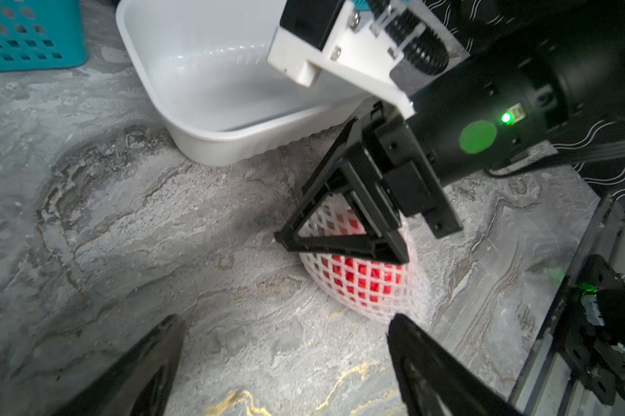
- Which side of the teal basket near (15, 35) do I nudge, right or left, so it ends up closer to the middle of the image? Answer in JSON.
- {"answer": "left"}
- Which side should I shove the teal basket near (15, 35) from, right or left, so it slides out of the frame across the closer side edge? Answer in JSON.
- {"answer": "right"}
